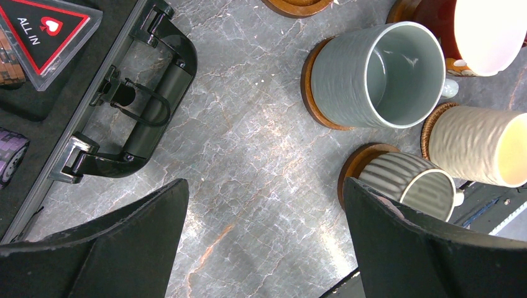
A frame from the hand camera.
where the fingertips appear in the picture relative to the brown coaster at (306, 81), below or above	below
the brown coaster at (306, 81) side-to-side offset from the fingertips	right by 4.5 centimetres
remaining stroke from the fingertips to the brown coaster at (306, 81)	16.4 centimetres
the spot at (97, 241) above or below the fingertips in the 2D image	below
